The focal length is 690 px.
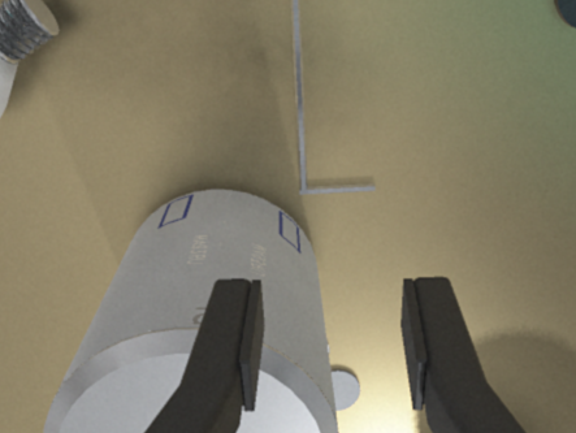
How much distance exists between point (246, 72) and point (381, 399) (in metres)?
0.15

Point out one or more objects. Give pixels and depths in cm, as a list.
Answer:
- can [154,354]: 15.9 cm
- hex key [301,103]: 24.7 cm
- coin [345,389]: 29.0 cm

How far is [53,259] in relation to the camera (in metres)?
0.27

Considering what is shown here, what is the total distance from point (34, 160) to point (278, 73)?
9.3 cm

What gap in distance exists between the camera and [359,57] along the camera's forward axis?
0.24 m

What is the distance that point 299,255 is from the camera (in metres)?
0.23

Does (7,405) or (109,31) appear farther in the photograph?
(7,405)

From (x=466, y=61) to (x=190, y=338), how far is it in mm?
146

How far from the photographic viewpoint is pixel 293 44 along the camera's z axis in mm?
241

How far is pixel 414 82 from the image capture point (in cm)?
24.7

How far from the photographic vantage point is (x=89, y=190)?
0.853 feet

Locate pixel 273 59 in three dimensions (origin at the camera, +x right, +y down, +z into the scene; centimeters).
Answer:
(-0.5, -5.4, 24.4)

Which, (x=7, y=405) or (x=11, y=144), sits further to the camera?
(x=7, y=405)

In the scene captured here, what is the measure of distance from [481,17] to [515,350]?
0.14 m

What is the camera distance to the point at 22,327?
27.9cm

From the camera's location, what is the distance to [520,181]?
0.856 feet

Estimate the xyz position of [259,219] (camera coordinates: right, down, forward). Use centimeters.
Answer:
(-1.0, 0.1, 23.7)
